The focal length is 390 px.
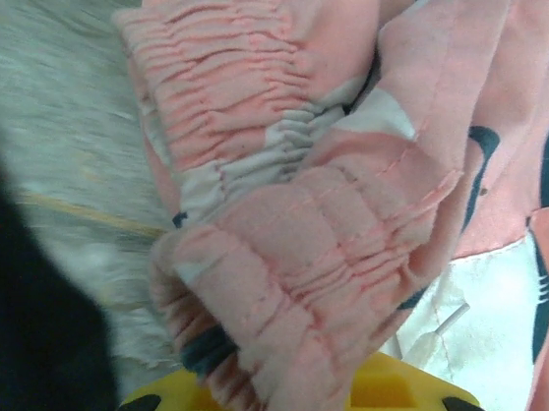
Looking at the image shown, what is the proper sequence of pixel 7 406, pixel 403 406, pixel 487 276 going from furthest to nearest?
1. pixel 7 406
2. pixel 487 276
3. pixel 403 406

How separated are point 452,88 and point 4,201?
0.169 m

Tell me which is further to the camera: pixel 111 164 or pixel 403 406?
pixel 111 164

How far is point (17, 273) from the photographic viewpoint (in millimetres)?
153

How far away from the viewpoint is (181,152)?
3.24 inches

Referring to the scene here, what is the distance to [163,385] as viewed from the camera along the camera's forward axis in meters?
0.066

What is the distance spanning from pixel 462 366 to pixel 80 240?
153 mm

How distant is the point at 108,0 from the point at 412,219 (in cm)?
18.3

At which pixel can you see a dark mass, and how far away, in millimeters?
(26, 340), 148 millimeters

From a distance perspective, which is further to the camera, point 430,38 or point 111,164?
point 111,164

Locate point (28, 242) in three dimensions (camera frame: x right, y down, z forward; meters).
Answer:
(-0.100, 0.015, 0.160)

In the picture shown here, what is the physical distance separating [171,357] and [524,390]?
13.7cm

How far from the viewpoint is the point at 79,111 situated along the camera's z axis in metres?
0.174

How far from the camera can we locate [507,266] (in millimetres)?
110

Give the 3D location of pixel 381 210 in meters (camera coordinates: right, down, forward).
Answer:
(0.017, 0.001, 0.062)

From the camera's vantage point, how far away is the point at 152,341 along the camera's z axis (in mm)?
172

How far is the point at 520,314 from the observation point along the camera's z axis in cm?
11.0

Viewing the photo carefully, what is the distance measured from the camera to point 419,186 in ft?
0.214
